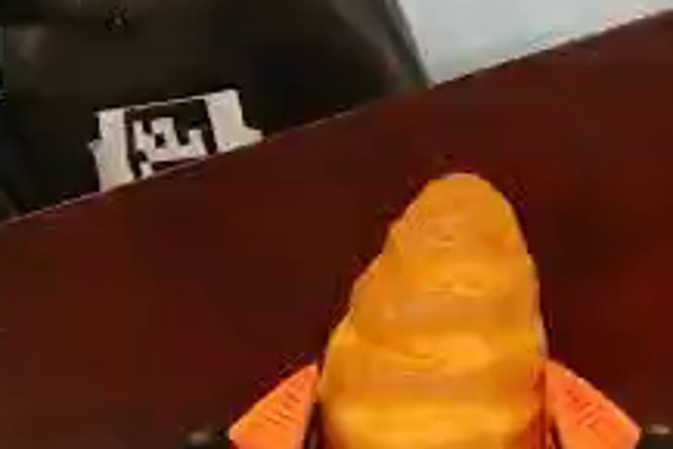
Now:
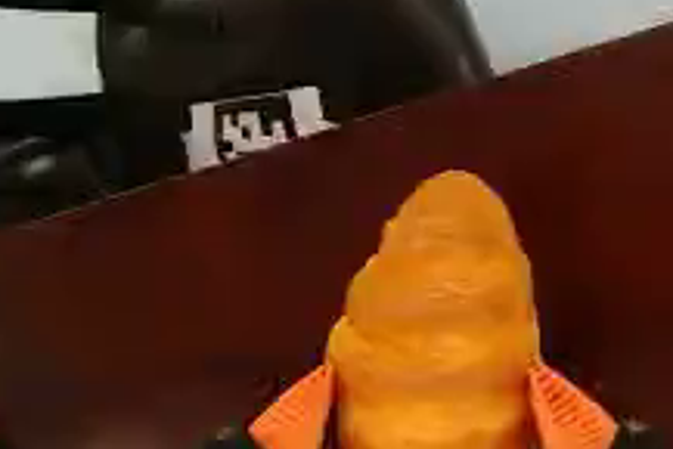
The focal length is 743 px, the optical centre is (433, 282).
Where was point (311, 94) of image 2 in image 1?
[230, 98]
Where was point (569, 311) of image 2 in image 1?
hidden
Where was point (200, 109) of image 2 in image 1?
[108, 116]
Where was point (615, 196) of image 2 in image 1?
[568, 226]
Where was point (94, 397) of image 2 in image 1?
out of view
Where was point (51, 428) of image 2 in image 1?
out of view
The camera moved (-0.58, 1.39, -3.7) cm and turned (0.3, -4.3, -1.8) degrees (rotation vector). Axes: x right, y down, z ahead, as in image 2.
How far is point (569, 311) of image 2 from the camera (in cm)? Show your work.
Same point in image 1: hidden, so can't triangulate
Depth ≈ 24.4 cm
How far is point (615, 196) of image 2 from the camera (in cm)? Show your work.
Same point in image 1: (568, 226)
Lens distortion: small
With the camera's turn undone = (568, 226) rotated by (-0.3, 4.3, 1.8) degrees = (628, 234)
Shift in y = 234 − 196 = 38 px
Pixels from centre = 234 − 282 = -48 px
Depth = (focal length × move down − pixels from centre × move ahead) / shift = (743 × 1.39 − (-48) × (-3.7)) / 38 = (1032.77 − 177.6) / 38 = 855.17 / 38 = 22.5 cm
